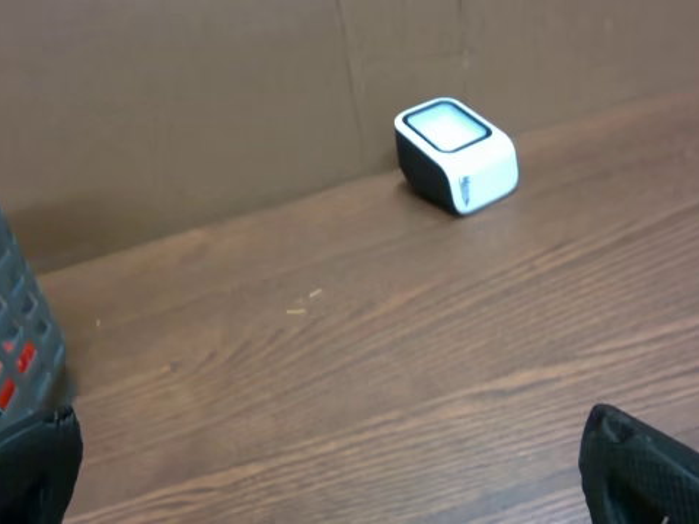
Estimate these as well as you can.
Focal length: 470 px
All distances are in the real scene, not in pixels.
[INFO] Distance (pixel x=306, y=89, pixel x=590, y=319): 40.5 centimeters
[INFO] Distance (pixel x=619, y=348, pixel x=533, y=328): 5.6 centimeters
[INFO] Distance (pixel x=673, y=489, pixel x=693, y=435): 26.1 centimeters
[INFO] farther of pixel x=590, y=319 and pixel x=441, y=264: Pixel x=441, y=264
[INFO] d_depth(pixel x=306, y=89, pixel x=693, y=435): 30.2 centimeters
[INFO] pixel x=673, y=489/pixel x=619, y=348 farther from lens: Pixel x=619, y=348
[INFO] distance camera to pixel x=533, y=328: 36.1 centimeters
